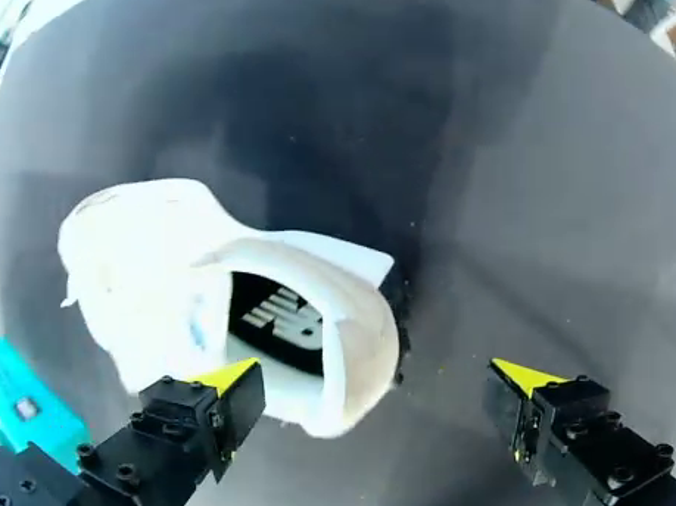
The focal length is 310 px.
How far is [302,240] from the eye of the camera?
0.688 ft

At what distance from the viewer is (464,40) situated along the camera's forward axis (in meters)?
0.185

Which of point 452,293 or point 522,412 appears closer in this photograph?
point 522,412

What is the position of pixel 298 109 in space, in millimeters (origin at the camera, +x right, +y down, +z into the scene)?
(-31, -104, 209)

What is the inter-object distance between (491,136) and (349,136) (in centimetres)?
10.1

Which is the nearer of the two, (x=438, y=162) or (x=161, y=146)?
(x=438, y=162)

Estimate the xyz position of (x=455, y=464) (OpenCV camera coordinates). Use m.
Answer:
(0.098, 0.190, 0.217)

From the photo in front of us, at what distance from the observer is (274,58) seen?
8.18 inches

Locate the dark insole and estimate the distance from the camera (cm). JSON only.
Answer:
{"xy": [268, 321], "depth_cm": 18.4}

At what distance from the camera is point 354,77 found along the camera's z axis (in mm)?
201

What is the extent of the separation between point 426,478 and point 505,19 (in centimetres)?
41.1

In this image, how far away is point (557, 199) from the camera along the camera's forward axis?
0.613ft

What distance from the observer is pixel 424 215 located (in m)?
0.203

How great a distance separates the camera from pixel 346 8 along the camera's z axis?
0.195 metres

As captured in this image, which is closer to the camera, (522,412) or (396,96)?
(522,412)

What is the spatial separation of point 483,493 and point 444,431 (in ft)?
0.354

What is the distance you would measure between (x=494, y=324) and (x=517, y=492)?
210mm

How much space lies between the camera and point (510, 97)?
7.28 inches
